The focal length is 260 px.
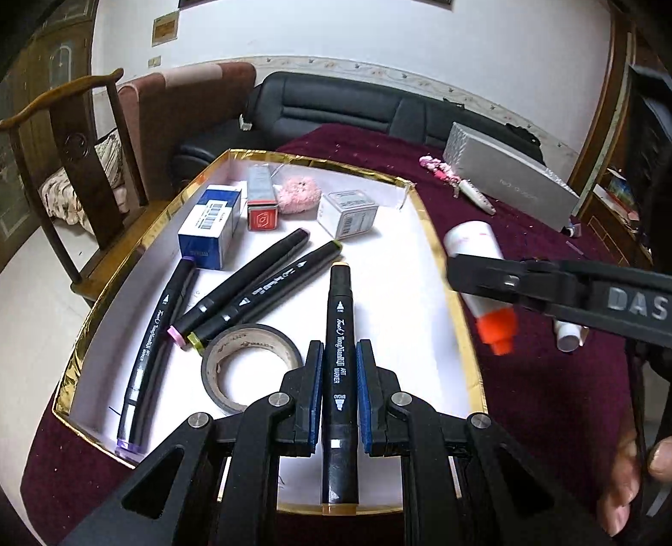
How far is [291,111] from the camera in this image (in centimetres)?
124.3

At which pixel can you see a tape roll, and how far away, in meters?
(250,366), 0.144 meters

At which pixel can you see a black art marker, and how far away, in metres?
(339, 336), 0.115 metres

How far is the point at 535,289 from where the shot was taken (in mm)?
71

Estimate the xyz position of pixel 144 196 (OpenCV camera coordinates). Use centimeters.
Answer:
(-64.1, -26.4, 67.9)

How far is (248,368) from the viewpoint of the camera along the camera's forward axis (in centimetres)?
14.2

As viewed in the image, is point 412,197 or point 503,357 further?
point 412,197

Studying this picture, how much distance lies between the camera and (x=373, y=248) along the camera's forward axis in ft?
0.81

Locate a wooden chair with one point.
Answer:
(79, 142)

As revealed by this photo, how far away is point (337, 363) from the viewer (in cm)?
10.7

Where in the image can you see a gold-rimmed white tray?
[438, 249]

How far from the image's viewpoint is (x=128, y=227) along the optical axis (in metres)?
0.60

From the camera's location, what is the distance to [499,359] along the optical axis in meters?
0.18

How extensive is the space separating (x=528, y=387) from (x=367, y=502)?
0.534ft

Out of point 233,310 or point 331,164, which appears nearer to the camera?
point 233,310

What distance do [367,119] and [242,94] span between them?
0.79 m

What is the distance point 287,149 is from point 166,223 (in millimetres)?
292

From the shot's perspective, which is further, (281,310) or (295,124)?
(295,124)

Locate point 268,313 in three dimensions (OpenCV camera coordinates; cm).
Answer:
(-4.6, 2.7, 17.3)

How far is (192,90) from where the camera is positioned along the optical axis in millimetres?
874

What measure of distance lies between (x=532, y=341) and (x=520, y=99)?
1783 mm
